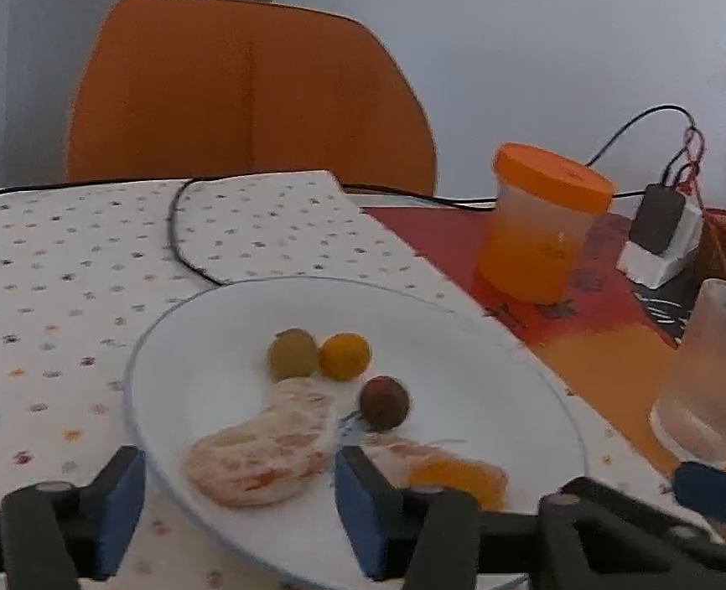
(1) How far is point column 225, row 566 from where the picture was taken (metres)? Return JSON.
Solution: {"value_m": 0.213}
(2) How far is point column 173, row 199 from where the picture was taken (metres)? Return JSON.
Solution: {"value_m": 0.469}
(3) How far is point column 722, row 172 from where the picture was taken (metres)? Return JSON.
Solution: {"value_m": 0.753}
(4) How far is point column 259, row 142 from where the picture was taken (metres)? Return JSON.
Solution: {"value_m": 0.760}
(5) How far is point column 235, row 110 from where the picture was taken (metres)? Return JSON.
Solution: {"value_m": 0.728}
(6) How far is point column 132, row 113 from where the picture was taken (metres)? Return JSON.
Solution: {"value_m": 0.617}
